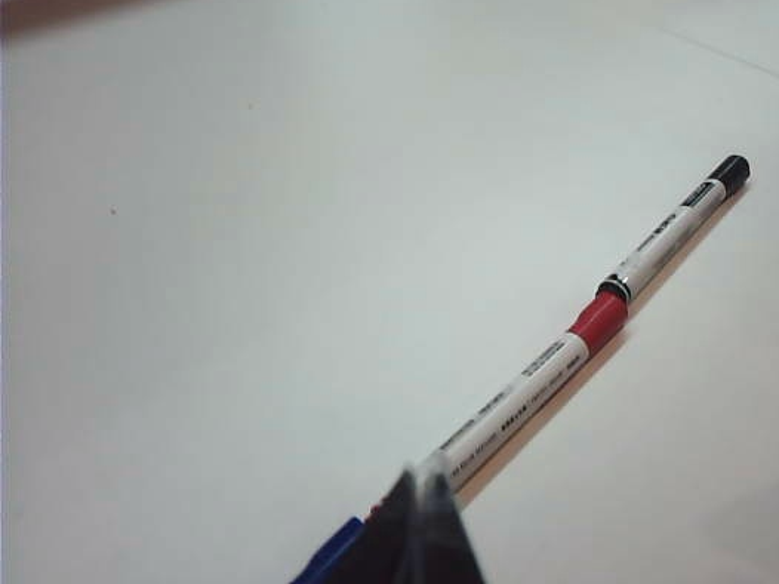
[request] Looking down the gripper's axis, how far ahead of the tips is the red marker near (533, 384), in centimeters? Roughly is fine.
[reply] 14 centimeters
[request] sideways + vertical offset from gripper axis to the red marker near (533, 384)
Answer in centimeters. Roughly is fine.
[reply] Right 3 centimeters and down 10 centimeters
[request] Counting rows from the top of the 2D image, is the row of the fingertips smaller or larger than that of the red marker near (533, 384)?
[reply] Larger
